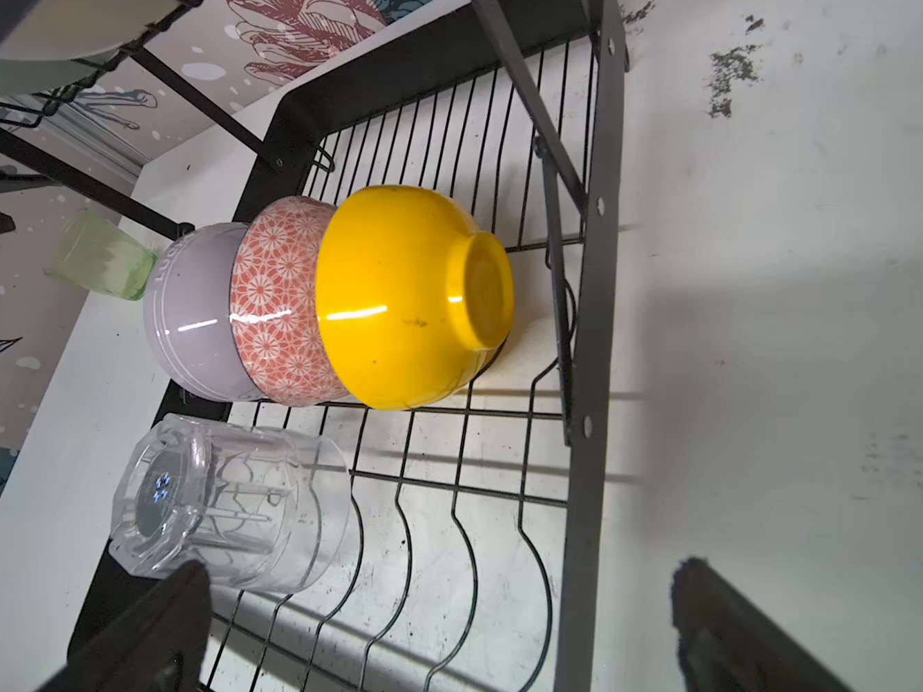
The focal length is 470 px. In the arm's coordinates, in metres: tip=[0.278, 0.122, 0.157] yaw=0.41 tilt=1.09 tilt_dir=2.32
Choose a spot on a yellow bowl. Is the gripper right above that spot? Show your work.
Yellow bowl: at (414, 281)
Where the gripper would land: (619, 591)
Offset right in the picture ≈ -0.038 m
Offset up in the picture ≈ 0.107 m
Picture right, in the arm's axes = (cos(yaw), sin(yaw)) = (cos(0.41), sin(0.41)) = (0.917, 0.399)
Picture up, in the arm's axes = (-sin(yaw), cos(yaw)) = (-0.399, 0.917)
Move = offset right * picture right + offset up * picture up = -0.038 * (0.917, 0.399) + 0.107 * (-0.399, 0.917) = (-0.078, 0.083) m
New position = tip + move = (0.278, 0.122) + (-0.078, 0.083) = (0.200, 0.205) m
Distance to move = sqrt((-0.078)^2 + 0.083^2) = 0.114 m
Lined up (within 0.02 m)? 0.114 >= 0.02, so no
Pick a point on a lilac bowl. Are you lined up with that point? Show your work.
Lilac bowl: at (184, 304)
Where the gripper would land: (619, 591)
Offset right in the picture ≈ -0.187 m
Offset up in the picture ≈ 0.138 m
Picture right, in the arm's axes = (cos(yaw), sin(yaw)) = (cos(0.41), sin(0.41)) = (0.917, 0.399)
Picture up, in the arm's axes = (-sin(yaw), cos(yaw)) = (-0.399, 0.917)
Move = offset right * picture right + offset up * picture up = -0.187 * (0.917, 0.399) + 0.138 * (-0.399, 0.917) = (-0.227, 0.052) m
New position = tip + move = (0.278, 0.122) + (-0.227, 0.052) = (0.051, 0.174) m
Distance to move = sqrt((-0.227)^2 + 0.052^2) = 0.233 m
Lined up (within 0.02 m)? 0.233 >= 0.02, so no
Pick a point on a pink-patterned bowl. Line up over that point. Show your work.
Pink-patterned bowl: at (272, 298)
Where the gripper would land: (619, 591)
Offset right in the picture ≈ -0.113 m
Offset up in the picture ≈ 0.118 m
Picture right, in the arm's axes = (cos(yaw), sin(yaw)) = (cos(0.41), sin(0.41)) = (0.917, 0.399)
Picture up, in the arm's axes = (-sin(yaw), cos(yaw)) = (-0.399, 0.917)
Move = offset right * picture right + offset up * picture up = -0.113 * (0.917, 0.399) + 0.118 * (-0.399, 0.917) = (-0.151, 0.063) m
New position = tip + move = (0.278, 0.122) + (-0.151, 0.063) = (0.127, 0.185) m
Distance to move = sqrt((-0.151)^2 + 0.063^2) = 0.164 m
Lined up already (within 0.02 m)? 0.164 >= 0.02, so no
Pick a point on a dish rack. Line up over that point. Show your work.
Dish rack: at (438, 135)
Where the gripper would land: (619, 591)
Offset right in the picture ≈ -0.079 m
Offset up in the picture ≈ 0.303 m
Picture right, in the arm's axes = (cos(yaw), sin(yaw)) = (cos(0.41), sin(0.41)) = (0.917, 0.399)
Picture up, in the arm's axes = (-sin(yaw), cos(yaw)) = (-0.399, 0.917)
Move = offset right * picture right + offset up * picture up = -0.079 * (0.917, 0.399) + 0.303 * (-0.399, 0.917) = (-0.193, 0.246) m
New position = tip + move = (0.278, 0.122) + (-0.193, 0.246) = (0.085, 0.368) m
Distance to move = sqrt((-0.193)^2 + 0.246^2) = 0.313 m
Lined up already (within 0.02 m)? 0.313 >= 0.02, so no
